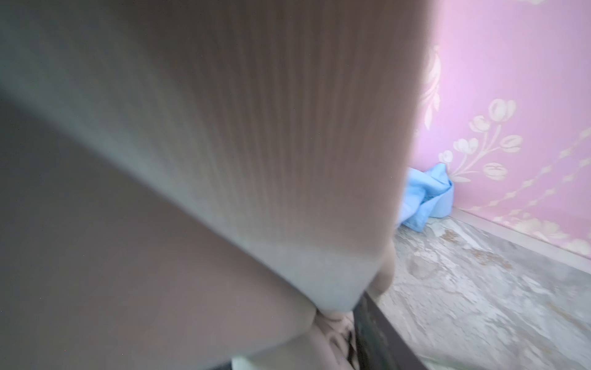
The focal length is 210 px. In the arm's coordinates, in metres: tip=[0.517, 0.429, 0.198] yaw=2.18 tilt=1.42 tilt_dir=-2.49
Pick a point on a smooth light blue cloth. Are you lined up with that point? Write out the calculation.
Smooth light blue cloth: pixel (428, 199)
Spot straight below the gripper: below the picture
Error right in the picture ~ 0.161 m
Error up in the picture ~ 0.175 m
Picture right, in the arm's axes = (cos(yaw), sin(yaw)) = (cos(2.18), sin(2.18)) = (-0.572, 0.820)
Picture up, in the arm's axes = (-sin(yaw), cos(yaw)) = (-0.820, -0.572)
Move = error right * picture right + error up * picture up = 0.161 * (-0.572, 0.820) + 0.175 * (-0.820, -0.572) = (-0.236, 0.032) m
Goal = tip + move = (0.517, 0.429) + (-0.236, 0.032) = (0.281, 0.461) m
Distance to move = sqrt((-0.236)**2 + 0.032**2) = 0.238 m
Lined up (within 0.02 m)? 0.238 >= 0.02, so no
